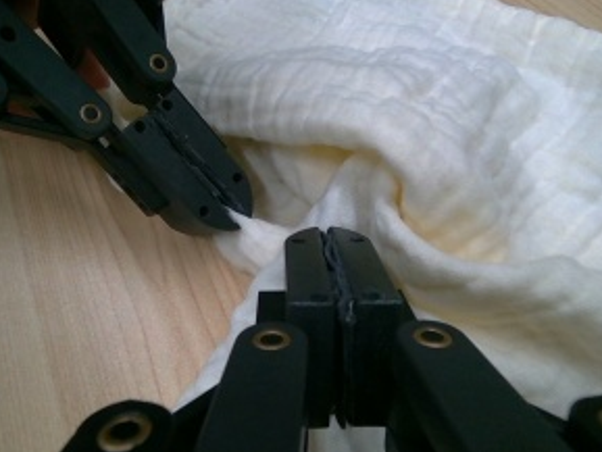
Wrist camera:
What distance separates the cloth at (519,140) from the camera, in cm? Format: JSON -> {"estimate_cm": 14.1}
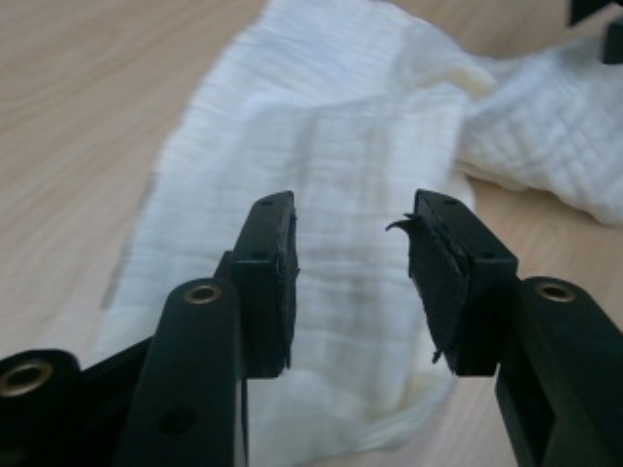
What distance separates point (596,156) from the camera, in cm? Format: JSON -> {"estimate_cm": 19.5}
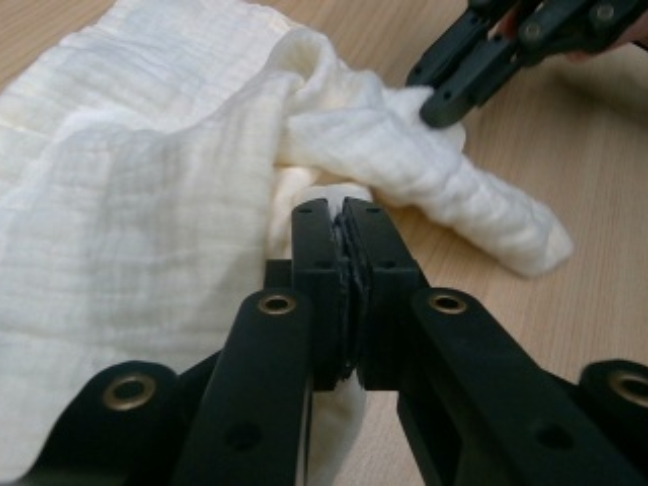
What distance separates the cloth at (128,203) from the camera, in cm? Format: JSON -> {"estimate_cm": 15.4}
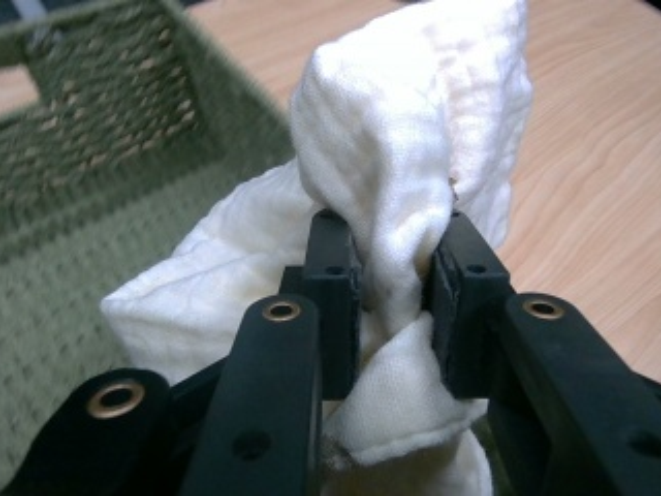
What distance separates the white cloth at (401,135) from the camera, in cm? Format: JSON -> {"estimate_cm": 9.0}
